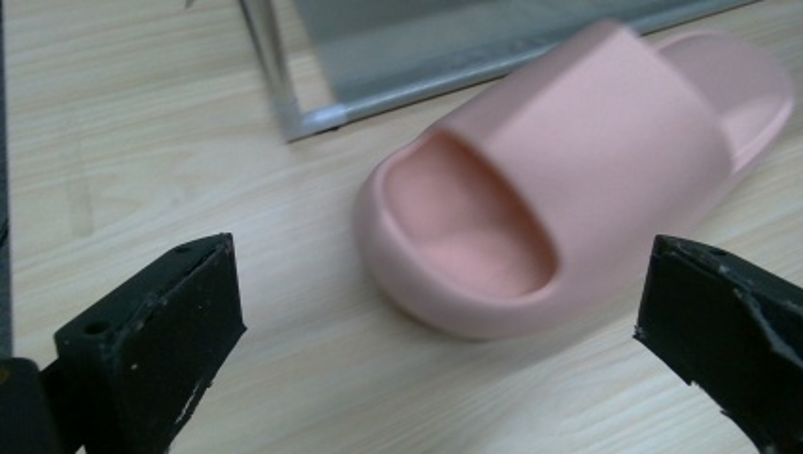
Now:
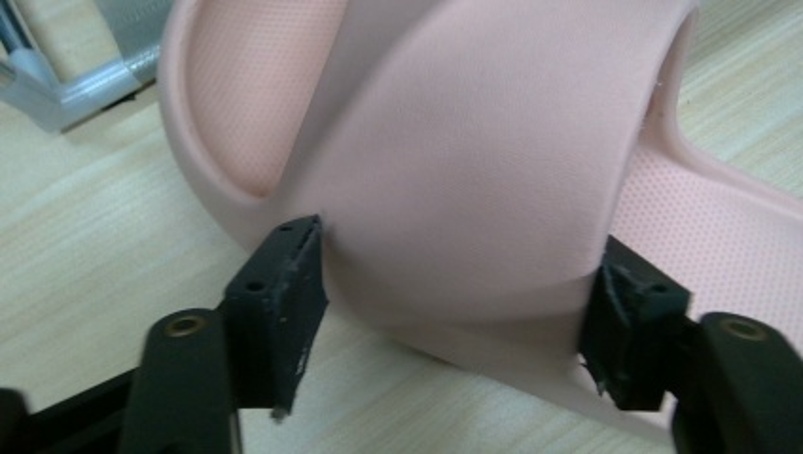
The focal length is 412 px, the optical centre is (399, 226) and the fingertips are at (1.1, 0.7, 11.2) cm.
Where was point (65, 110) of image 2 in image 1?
[300, 128]
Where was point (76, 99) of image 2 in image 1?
[310, 122]
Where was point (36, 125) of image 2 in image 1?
[279, 134]
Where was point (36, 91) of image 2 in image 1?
[296, 112]
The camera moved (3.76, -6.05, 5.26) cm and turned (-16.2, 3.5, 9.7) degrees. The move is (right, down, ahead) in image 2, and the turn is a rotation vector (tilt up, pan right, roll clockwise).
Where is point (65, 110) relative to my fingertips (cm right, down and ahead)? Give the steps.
In image 1: (300, 128)
Lens distortion: small
Without the rotation = (300, 128) rotated by (16.2, -3.5, -9.7) degrees = (232, 13)
Disparity in x = 232 − 65 = 167 px
Pixels from centre = 232 − 399 = -167 px
Depth = (focal length × move right − pixels from centre × move ahead) / disparity = (412 × 3.76 − (-167) × 5.26) / 167 = (1549.12 − (-878.42)) / 167 = 2427.54 / 167 = 14.5 cm
Right of the camera ≈ -11.9 cm
Down from the camera ≈ -4.2 cm
From the fingertips = (right, down, depth) − fingertips = (-11.9, -4.2, 14.5) − (1.1, 0.7, 11.2) = (-13.0, -4.9, 3.3) cm
Between the fingers? no
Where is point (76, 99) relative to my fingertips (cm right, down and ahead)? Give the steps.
In image 1: (310, 122)
Lens distortion: small
Without the rotation = (310, 122) rotated by (16.2, -3.5, -9.7) degrees = (242, 4)
Disparity in x = 242 − 76 = 166 px
Pixels from centre = 242 − 399 = -157 px
Depth = (focal length × move right − pixels from centre × move ahead) / disparity = (412 × 3.76 − (-157) × 5.26) / 166 = (1549.12 − (-825.82)) / 166 = 2374.94 / 166 = 14.3 cm
Right of the camera ≈ -11.4 cm
Down from the camera ≈ -4.5 cm
From the fingertips = (right, down, depth) − fingertips = (-11.4, -4.5, 14.3) − (1.1, 0.7, 11.2) = (-12.5, -5.2, 3.1) cm
Between the fingers? no
